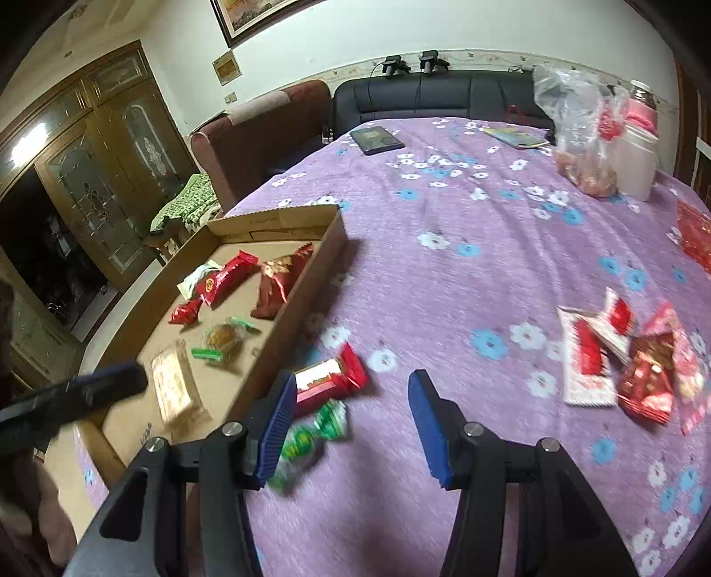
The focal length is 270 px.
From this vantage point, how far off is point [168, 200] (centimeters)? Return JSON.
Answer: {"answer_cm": 248.6}
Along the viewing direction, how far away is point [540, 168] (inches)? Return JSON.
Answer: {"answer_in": 10.9}
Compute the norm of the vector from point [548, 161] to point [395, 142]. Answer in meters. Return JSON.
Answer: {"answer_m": 0.273}
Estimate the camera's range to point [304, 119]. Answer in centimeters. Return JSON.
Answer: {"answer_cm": 136.4}
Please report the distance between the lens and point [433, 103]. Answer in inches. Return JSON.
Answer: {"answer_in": 41.5}
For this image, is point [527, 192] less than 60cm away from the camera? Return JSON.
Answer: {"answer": true}
